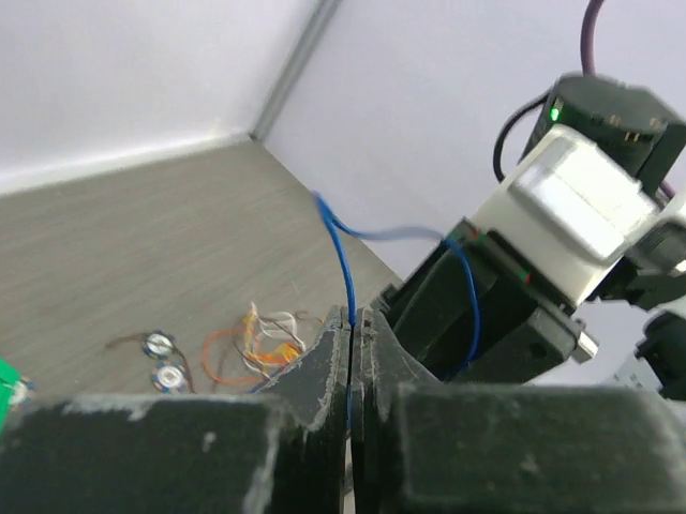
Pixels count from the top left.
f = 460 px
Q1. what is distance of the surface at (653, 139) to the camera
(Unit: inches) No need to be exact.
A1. Somewhere near 8 in.

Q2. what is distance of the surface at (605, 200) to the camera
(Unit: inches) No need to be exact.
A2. Somewhere near 7 in.

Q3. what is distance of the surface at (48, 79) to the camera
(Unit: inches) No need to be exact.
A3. Somewhere near 23 in.

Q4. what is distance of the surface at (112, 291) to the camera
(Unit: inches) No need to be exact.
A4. Somewhere near 23 in.

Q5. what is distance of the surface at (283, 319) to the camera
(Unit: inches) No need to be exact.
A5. Somewhere near 28 in.

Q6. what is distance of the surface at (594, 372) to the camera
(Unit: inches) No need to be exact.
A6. Somewhere near 34 in.

